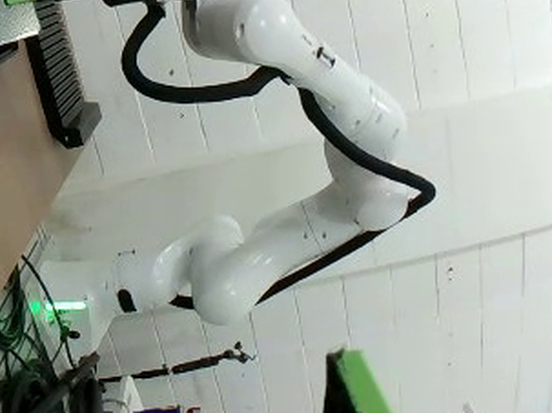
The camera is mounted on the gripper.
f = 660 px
Input: Kindly provide the distance between the spot at (55,306) and the spot at (443,128).
A. 2.81 m B. 1.66 m C. 4.74 m
Output: B
Input: the depth at the spot at (456,297)?
A. 5.65 m B. 2.65 m
Output: B
Input: How far off is the spot at (79,166) from whoever took this picture?
A. 1.10 m B. 2.24 m
Output: B
